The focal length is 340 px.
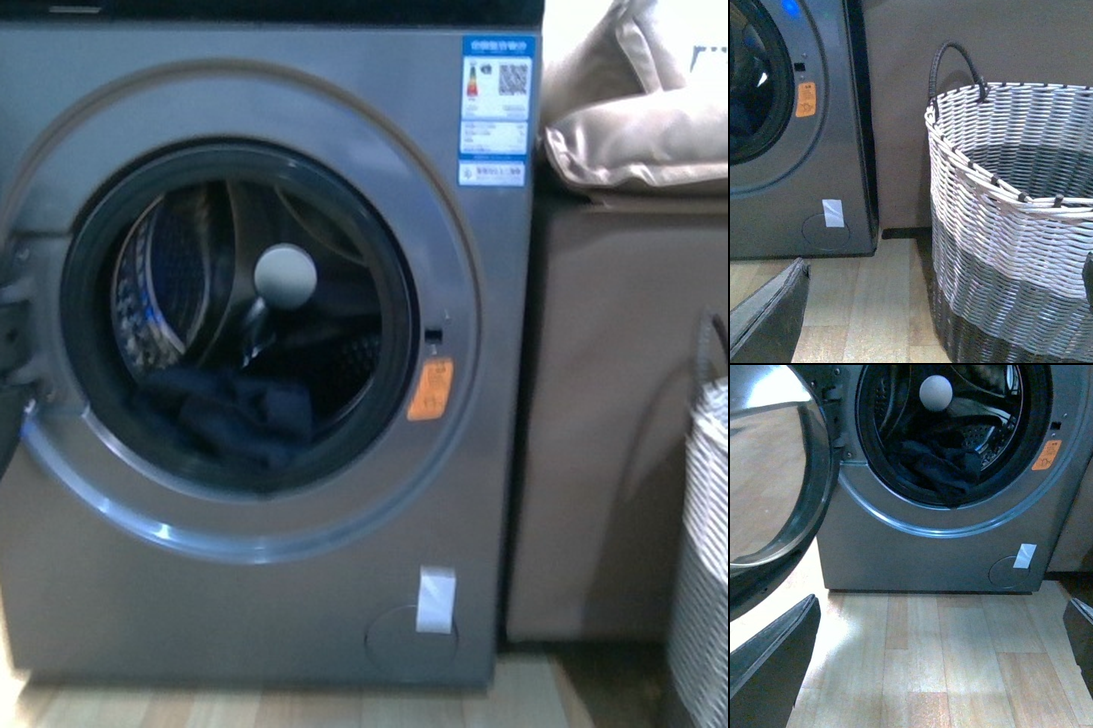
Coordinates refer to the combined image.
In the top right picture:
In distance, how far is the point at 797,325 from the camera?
3.59 inches

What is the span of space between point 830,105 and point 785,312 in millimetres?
579

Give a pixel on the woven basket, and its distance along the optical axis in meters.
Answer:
(1044, 236), 0.332 meters

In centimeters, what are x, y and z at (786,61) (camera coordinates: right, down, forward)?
(-22.4, -21.7, 60.3)

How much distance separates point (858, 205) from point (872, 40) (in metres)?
0.33

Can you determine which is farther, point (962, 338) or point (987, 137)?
point (987, 137)

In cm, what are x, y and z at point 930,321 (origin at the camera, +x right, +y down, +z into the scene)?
(3.9, 29.2, 69.3)

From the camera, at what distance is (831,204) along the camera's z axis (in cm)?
73.0

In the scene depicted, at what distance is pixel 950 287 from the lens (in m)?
0.49

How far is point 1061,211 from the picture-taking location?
30.8cm

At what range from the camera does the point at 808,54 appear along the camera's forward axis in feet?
1.93

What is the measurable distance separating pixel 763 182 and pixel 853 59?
328 millimetres

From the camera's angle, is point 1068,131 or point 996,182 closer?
point 996,182

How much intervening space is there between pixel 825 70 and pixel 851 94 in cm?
6.1

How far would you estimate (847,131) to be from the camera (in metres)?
0.64

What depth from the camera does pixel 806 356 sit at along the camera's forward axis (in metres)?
0.63

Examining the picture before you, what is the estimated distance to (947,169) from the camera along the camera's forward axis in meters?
0.39

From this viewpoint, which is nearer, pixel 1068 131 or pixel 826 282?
pixel 1068 131
